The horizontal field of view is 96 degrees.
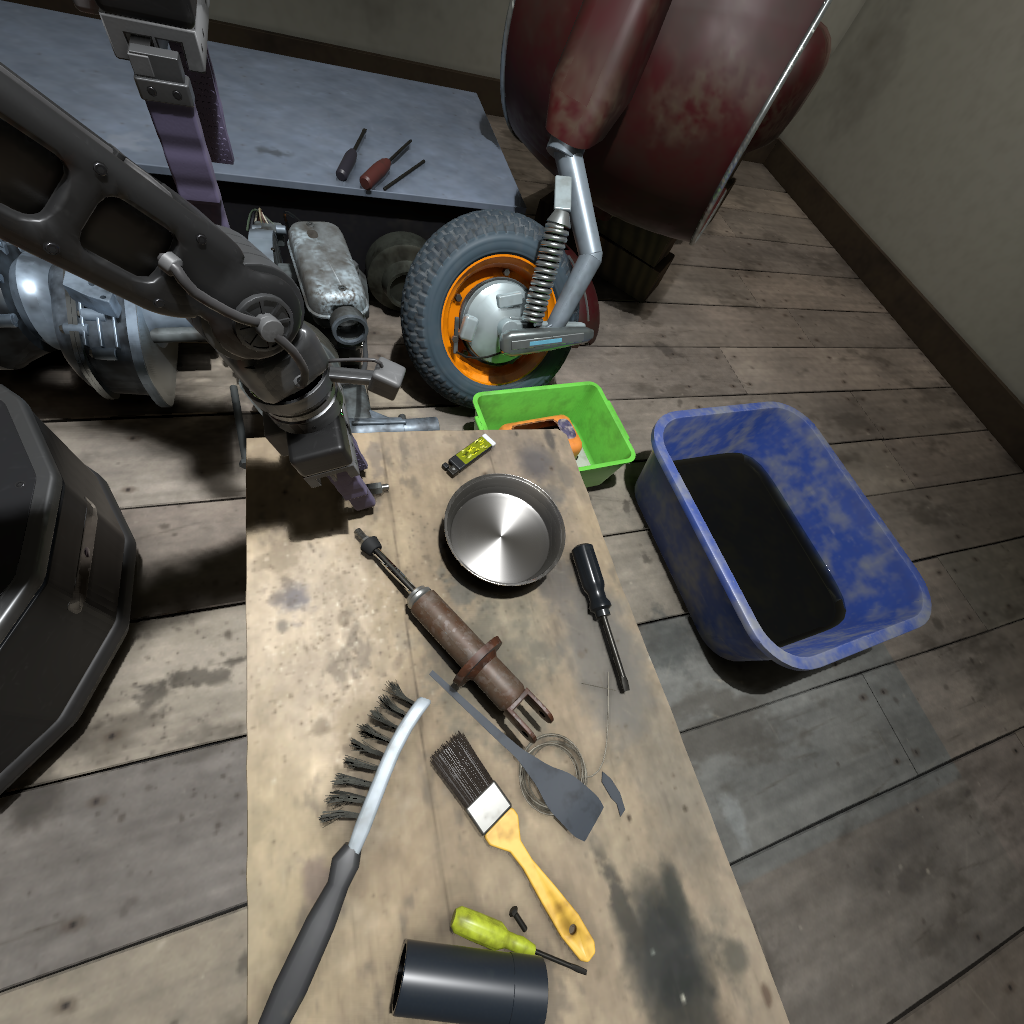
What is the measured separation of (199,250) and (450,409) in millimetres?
732

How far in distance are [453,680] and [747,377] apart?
4.037 ft

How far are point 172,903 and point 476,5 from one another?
2.24 m

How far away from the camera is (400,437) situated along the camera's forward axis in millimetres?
622

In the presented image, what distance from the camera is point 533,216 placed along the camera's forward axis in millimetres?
1415

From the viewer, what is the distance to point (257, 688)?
17.49 inches

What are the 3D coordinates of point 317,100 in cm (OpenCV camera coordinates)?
(-41.3, -87.3, 96.8)

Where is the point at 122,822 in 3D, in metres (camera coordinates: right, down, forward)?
(-0.471, 0.375, 0.551)

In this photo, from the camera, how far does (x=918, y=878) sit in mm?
748

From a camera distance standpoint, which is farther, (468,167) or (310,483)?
(468,167)

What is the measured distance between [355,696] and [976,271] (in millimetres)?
2157

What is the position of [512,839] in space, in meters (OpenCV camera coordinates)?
(0.000, 0.308, 0.429)

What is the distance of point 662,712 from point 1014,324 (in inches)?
71.16

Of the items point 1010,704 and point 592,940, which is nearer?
point 592,940

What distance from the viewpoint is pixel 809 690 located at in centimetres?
86.6

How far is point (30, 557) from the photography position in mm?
442

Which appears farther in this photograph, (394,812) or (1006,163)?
(1006,163)

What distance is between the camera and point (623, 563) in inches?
35.33

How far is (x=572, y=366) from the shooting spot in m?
1.13

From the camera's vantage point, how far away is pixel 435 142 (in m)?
1.00

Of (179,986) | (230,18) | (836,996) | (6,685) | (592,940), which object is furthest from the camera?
(230,18)

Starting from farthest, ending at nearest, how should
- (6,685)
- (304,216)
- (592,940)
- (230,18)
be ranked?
1. (230,18)
2. (304,216)
3. (6,685)
4. (592,940)

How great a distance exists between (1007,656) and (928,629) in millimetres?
207
